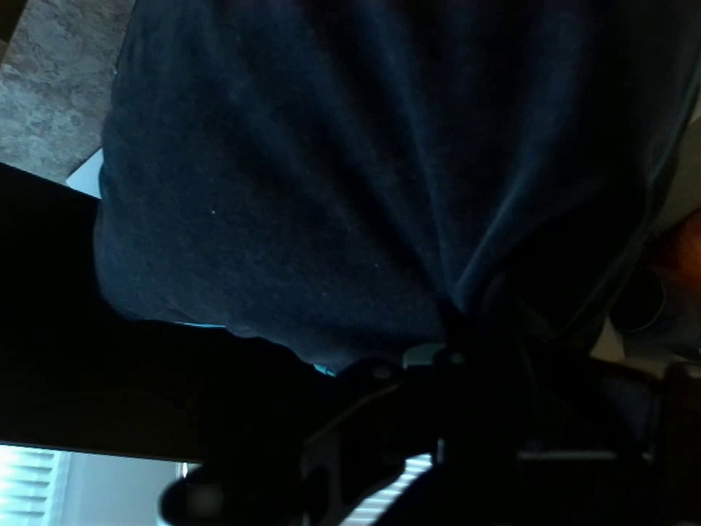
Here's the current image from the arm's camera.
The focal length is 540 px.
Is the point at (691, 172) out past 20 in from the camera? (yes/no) Yes.
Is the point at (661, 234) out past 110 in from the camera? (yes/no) No.
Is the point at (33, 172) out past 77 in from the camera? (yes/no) No.
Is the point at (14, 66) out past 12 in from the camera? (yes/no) Yes.
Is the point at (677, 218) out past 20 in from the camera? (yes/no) Yes.
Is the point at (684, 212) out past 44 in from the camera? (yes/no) Yes.
